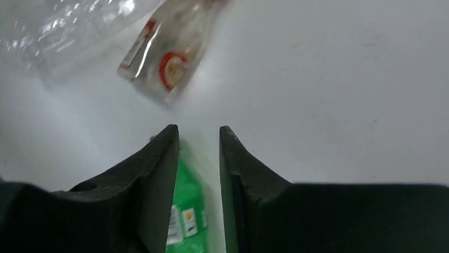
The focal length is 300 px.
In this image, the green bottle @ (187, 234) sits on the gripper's left.
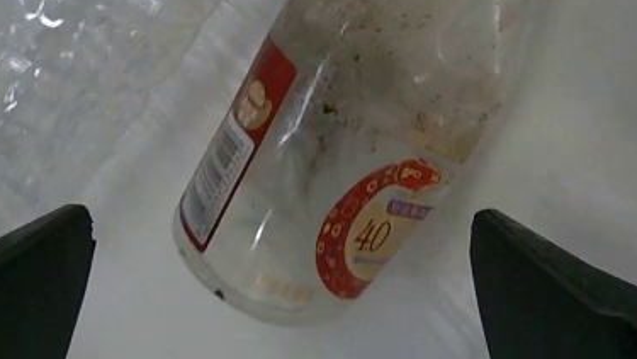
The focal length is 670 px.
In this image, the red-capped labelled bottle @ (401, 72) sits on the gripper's right.
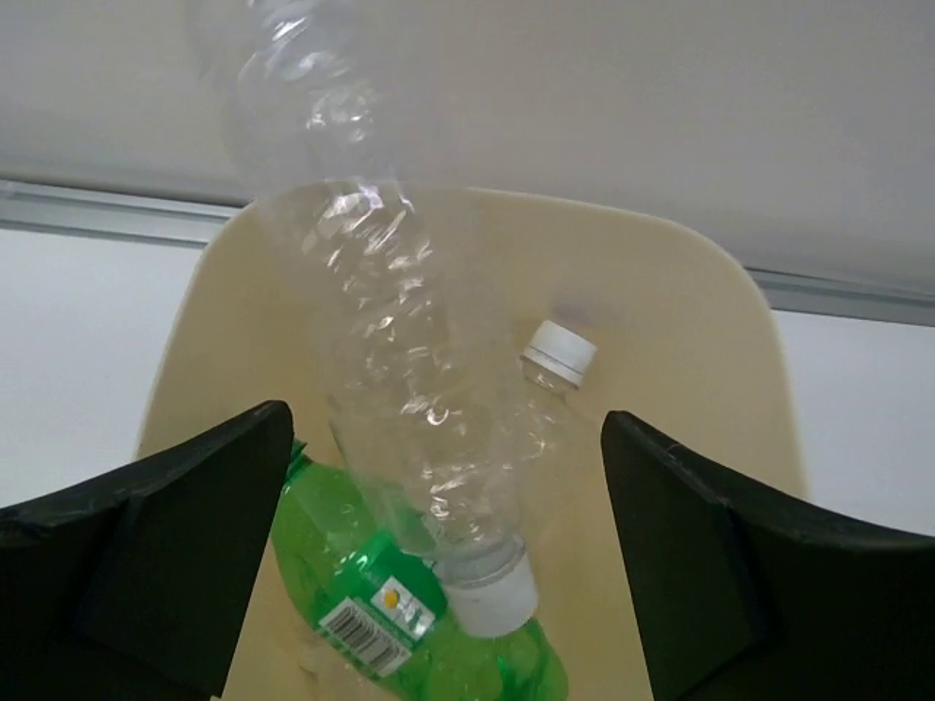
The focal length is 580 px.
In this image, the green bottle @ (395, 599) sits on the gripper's left.
